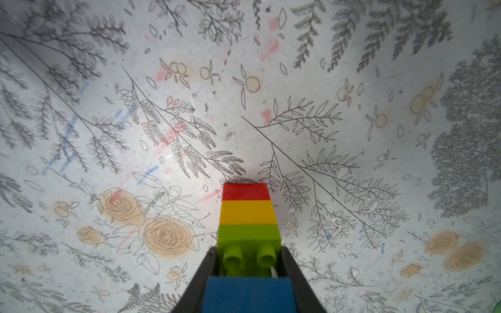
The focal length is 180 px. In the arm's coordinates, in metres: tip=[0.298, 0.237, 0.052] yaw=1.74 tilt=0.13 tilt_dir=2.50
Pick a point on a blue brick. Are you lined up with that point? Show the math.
Blue brick: pixel (248, 295)
Going straight down, the gripper lands at: (249, 256)
Error right in the picture ≈ -0.003 m
Error up in the picture ≈ 0.016 m (measured in the arm's xy plane; from this camera angle, the point appears below the landing spot)
Picture right, in the arm's axes = (cos(yaw), sin(yaw)) = (cos(1.74), sin(1.74)) = (-0.168, 0.986)
Picture up, in the arm's axes = (-sin(yaw), cos(yaw)) = (-0.986, -0.168)
Move = error right × picture right + error up × picture up = -0.003 × (-0.168, 0.986) + 0.016 × (-0.986, -0.168) = (-0.015, -0.006) m
New position = tip + move = (0.298, 0.237) + (-0.015, -0.006) = (0.283, 0.231) m
Distance to move = √((-0.015)² + (-0.006)²) = 0.016 m
Lined up (within 0.02 m)? 0.016 < 0.02, so yes
